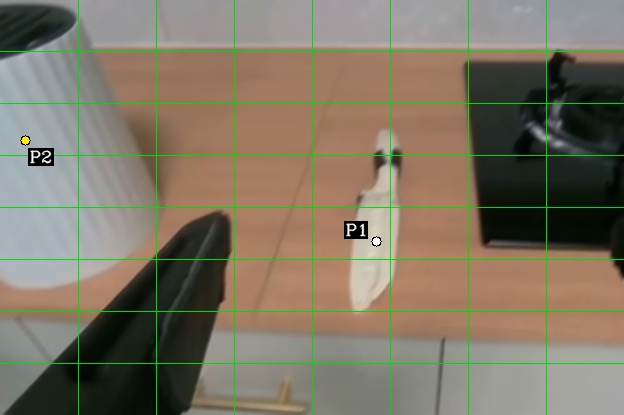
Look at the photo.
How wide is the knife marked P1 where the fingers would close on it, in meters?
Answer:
0.043 m or so.
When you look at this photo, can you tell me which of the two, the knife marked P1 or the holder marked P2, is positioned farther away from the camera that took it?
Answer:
The knife is the farther one.
